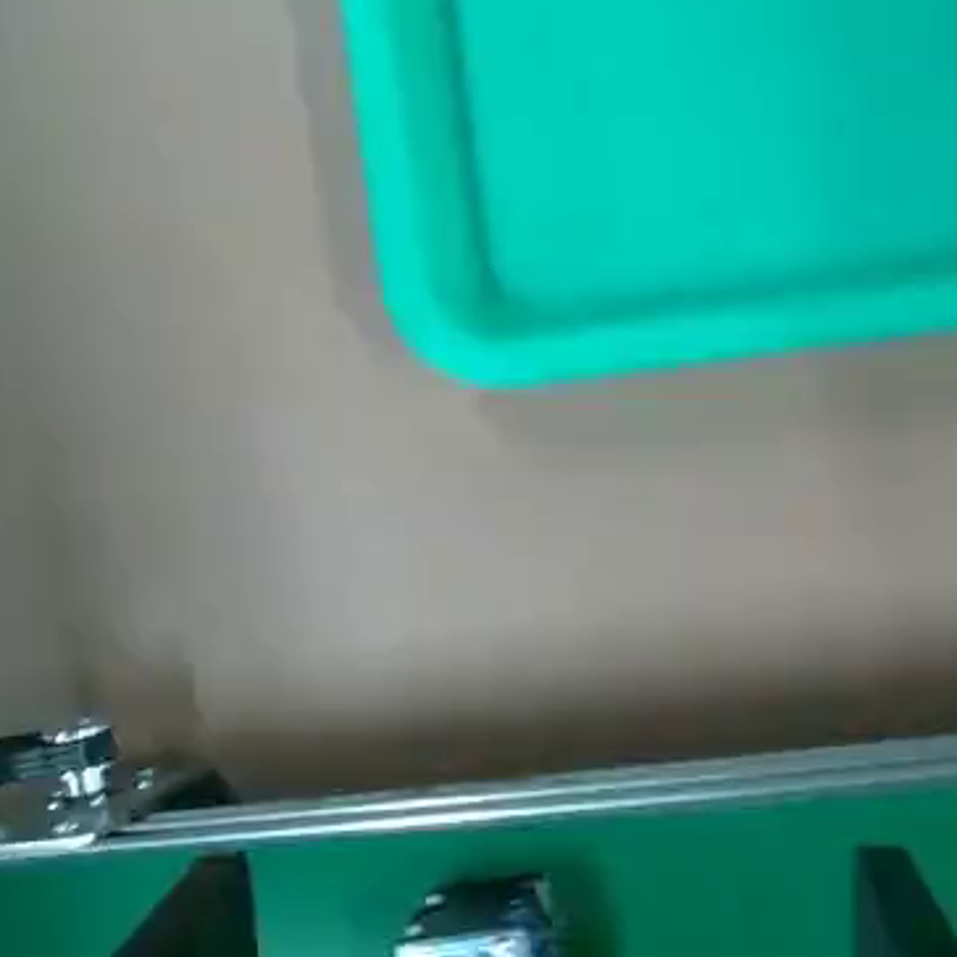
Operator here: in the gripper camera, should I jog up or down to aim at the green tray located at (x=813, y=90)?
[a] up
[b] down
a

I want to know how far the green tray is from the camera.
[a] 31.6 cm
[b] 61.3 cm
a

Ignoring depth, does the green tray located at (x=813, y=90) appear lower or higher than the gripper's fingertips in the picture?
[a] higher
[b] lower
a

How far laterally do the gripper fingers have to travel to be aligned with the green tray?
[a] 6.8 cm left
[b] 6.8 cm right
b

